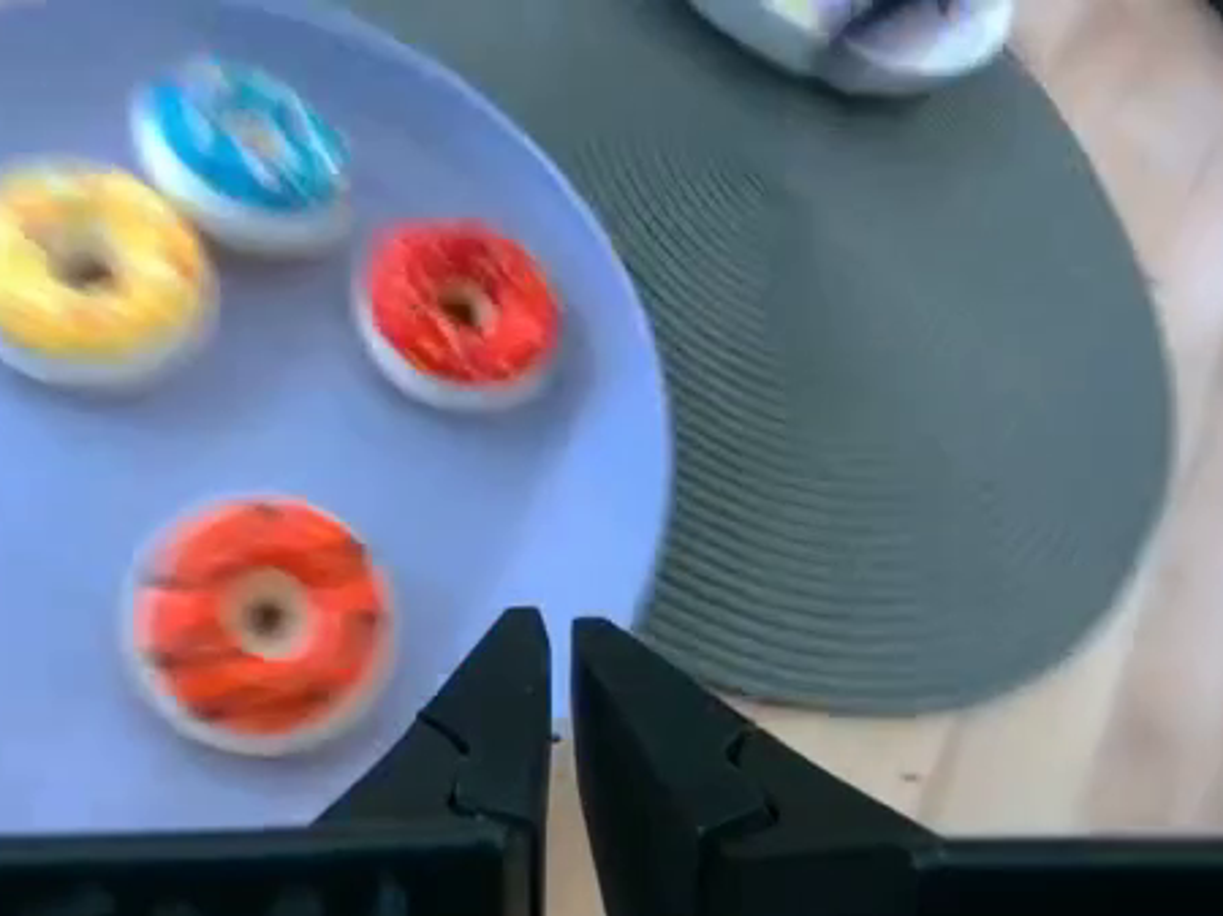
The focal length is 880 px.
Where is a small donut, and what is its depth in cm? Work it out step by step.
Location: (259, 653)
Opposite edges: (126, 626), (392, 626)
Size in the image = 392 - 126 = 266 px
True size ≈ 5.3 cm
Depth = focal length × true size / size in the image = 880 × 5.3 / 266 = 17.5 cm
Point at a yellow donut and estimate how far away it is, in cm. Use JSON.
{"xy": [85, 275], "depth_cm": 18.6}
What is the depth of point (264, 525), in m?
0.184
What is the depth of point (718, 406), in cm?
26.2
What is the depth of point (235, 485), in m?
0.202
